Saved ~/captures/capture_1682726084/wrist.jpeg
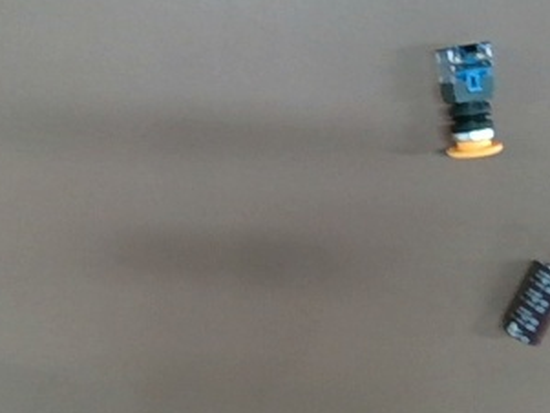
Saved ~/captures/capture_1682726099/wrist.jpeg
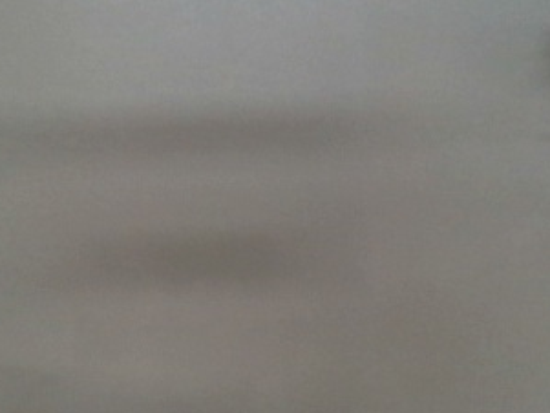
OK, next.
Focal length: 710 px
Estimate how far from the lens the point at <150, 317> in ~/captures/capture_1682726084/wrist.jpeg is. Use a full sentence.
Looking through the camera, the point at <150, 317> in ~/captures/capture_1682726084/wrist.jpeg is about 57.7 cm away.

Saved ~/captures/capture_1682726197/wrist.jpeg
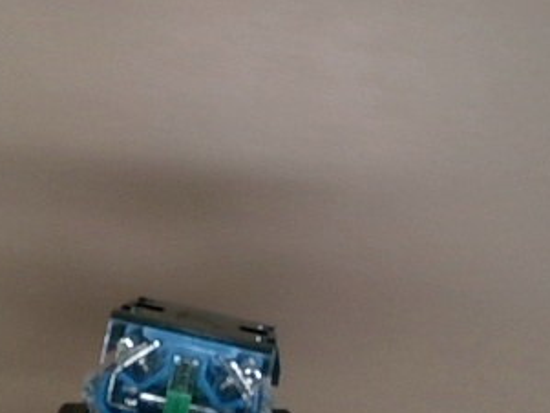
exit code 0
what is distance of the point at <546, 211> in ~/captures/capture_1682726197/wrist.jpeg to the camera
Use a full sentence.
By my estimate, the point at <546, 211> in ~/captures/capture_1682726197/wrist.jpeg is 42.4 cm from the camera.

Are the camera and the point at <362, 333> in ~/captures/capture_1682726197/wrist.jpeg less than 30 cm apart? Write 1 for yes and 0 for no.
0

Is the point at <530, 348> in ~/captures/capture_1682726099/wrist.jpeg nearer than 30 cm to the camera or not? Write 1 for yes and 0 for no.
0

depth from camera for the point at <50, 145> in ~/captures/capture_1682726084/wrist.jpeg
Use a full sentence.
In camera coordinates, the point at <50, 145> in ~/captures/capture_1682726084/wrist.jpeg has a depth of 53.3 cm.

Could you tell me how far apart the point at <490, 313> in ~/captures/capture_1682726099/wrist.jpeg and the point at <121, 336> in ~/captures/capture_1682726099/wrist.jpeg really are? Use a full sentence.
The point at <490, 313> in ~/captures/capture_1682726099/wrist.jpeg and the point at <121, 336> in ~/captures/capture_1682726099/wrist.jpeg sit about 28.3 cm from each other.

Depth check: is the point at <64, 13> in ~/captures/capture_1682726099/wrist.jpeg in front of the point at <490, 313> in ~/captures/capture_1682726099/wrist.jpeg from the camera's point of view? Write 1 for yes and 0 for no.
1

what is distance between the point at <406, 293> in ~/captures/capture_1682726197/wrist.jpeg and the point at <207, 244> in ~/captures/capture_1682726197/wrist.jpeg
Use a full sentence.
The distance separating the point at <406, 293> in ~/captures/capture_1682726197/wrist.jpeg and the point at <207, 244> in ~/captures/capture_1682726197/wrist.jpeg is roughly 12.2 cm.

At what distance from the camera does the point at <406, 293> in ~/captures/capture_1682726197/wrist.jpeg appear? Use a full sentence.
From where the picture was taken, the point at <406, 293> in ~/captures/capture_1682726197/wrist.jpeg is about 42.7 cm away.

